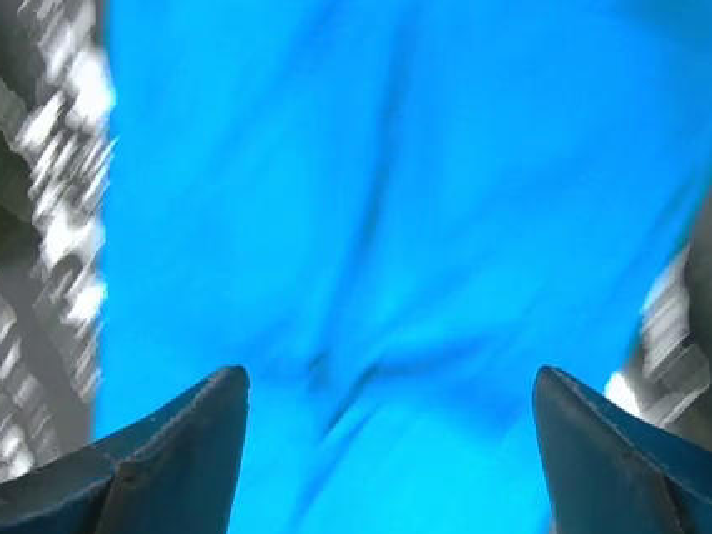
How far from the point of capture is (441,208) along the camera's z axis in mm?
248

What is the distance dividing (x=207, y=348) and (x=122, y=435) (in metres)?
0.20

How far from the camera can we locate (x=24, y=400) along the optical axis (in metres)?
0.35

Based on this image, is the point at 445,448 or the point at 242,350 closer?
the point at 445,448

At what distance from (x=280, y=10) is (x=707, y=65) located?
15.2 centimetres

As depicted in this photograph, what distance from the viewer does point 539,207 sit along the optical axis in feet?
0.78

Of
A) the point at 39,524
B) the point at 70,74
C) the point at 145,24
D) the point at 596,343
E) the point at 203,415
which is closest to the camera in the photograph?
the point at 39,524

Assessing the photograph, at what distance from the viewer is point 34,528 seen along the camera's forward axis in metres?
0.07

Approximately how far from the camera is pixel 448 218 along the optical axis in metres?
0.25

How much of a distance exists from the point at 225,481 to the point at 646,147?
0.18 m

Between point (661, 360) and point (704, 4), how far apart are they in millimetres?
126

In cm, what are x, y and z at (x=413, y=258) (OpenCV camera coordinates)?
(2.3, -0.3, 25.6)

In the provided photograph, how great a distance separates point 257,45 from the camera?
0.835 feet

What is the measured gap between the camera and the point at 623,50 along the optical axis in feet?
0.72

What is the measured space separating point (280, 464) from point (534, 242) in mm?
158

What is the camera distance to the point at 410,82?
240 millimetres

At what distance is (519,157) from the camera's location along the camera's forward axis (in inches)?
9.25

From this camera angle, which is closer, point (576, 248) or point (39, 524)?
point (39, 524)

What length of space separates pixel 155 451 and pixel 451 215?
0.17m

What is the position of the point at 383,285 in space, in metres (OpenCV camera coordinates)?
(0.011, 0.008, 0.263)

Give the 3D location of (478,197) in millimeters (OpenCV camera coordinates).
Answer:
(46, -26, 242)

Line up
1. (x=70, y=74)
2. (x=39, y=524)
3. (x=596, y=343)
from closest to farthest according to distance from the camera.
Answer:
1. (x=39, y=524)
2. (x=596, y=343)
3. (x=70, y=74)
